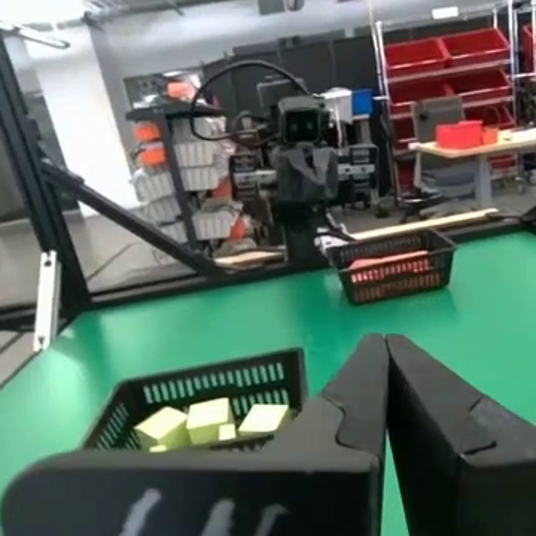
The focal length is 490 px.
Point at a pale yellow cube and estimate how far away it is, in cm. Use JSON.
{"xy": [209, 414], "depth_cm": 35.4}
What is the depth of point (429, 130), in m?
3.772
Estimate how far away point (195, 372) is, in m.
0.383
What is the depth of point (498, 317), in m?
0.511
